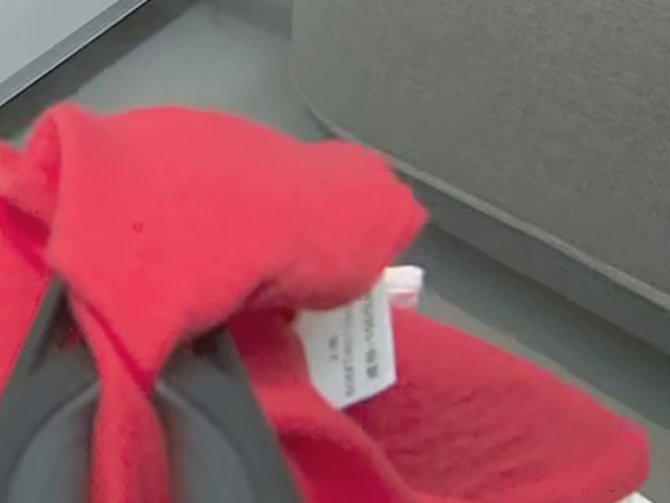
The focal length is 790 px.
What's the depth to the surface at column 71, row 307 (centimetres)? 8.2
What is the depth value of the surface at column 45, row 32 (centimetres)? 60.6
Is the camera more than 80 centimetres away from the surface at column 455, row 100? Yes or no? No.
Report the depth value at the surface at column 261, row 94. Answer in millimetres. 709
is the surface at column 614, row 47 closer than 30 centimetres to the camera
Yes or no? No.
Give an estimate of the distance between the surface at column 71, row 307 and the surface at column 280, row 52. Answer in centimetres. 69.2
